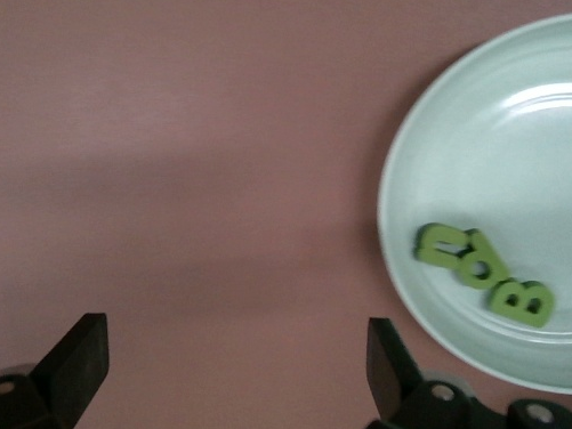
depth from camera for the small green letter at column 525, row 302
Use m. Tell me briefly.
Around 0.247 metres.
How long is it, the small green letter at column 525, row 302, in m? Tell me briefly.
Approximately 0.032 metres.
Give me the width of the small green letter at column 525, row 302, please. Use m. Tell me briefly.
Roughly 0.022 metres.
